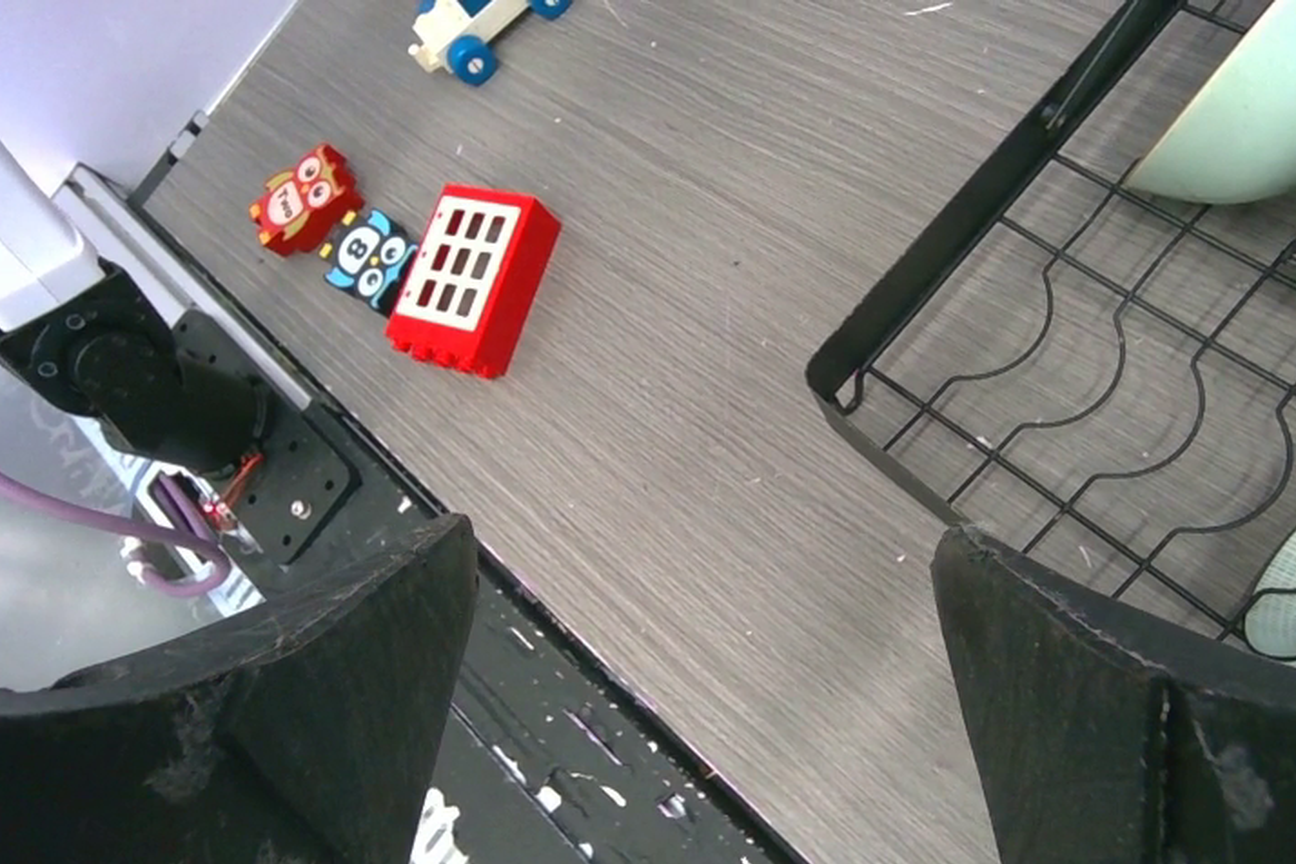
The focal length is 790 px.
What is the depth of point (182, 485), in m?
0.50
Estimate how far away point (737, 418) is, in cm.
39.4
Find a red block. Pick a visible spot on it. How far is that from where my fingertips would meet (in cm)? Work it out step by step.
Where the fingertips would meet: pixel (702, 541), depth ≈ 14.9 cm
Red block: pixel (489, 236), depth ≈ 42.8 cm
Ahead = object depth − fingertip depth = 42.8 − 14.9 = 27.9 cm
Right of the fingertips ≈ -12.2 cm
Down from the fingertips ≈ -13.2 cm
Straight-line distance = √(ahead² + right² + down²) = √(27.9² + (-12.2)² + (-13.2)²) = 33.2 cm
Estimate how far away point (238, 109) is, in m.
0.57
